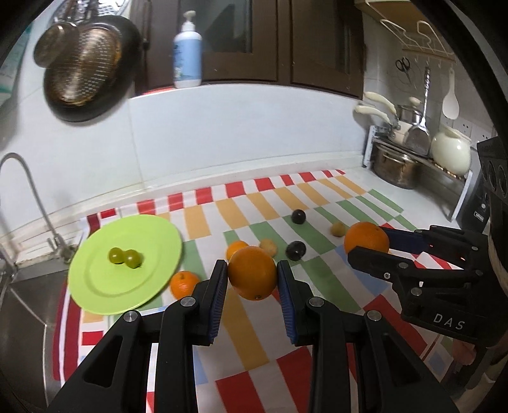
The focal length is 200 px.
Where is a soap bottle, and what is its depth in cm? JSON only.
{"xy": [191, 79], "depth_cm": 31.2}
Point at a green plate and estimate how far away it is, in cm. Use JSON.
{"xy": [103, 287], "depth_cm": 21.5}
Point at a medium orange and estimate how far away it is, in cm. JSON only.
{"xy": [251, 268], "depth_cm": 11.1}
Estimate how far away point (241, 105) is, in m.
0.380
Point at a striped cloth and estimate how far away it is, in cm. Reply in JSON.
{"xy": [253, 370], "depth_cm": 15.3}
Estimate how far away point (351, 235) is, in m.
0.147
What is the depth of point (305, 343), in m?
0.067
